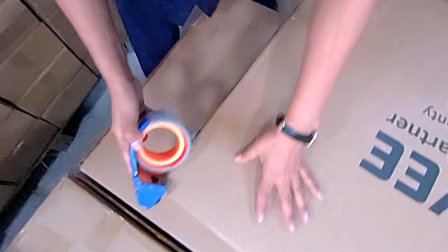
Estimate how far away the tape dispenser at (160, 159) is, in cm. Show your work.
Endpoints: (172, 115), (137, 203)
Real size ≈ 15.3 cm
Apparent size = √((172 - 137)² + (203 - 115)²) = 95 px
Focal length ≈ 260 px
Distance = focal length × real size / apparent size = 260 × 15.3 / 95 = 41.9 cm
